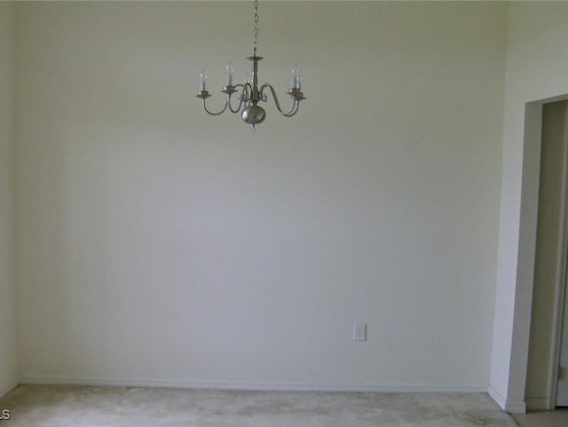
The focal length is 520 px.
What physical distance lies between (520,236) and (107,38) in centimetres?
343

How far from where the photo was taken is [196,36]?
157 inches

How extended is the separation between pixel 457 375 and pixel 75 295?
311 centimetres

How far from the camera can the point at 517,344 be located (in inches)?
152

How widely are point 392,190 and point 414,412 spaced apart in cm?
166

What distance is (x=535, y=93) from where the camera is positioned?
358 centimetres

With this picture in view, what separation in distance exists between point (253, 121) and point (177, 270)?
69.9 inches

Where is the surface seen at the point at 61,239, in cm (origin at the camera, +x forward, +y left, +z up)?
(405, 176, -21)

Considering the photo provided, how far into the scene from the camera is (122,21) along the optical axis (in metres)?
3.96

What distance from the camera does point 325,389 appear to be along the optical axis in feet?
13.6

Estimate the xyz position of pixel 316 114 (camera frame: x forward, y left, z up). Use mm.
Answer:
(4021, -252, 762)

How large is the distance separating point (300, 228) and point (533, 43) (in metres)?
2.09

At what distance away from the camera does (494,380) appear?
4.09 meters

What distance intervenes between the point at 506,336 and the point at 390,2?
2.67 metres

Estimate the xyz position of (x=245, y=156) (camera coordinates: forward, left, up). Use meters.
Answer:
(4.02, 0.30, 0.44)

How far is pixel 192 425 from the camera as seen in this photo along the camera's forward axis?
11.6ft

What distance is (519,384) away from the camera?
12.7 ft

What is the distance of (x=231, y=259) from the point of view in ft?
13.4
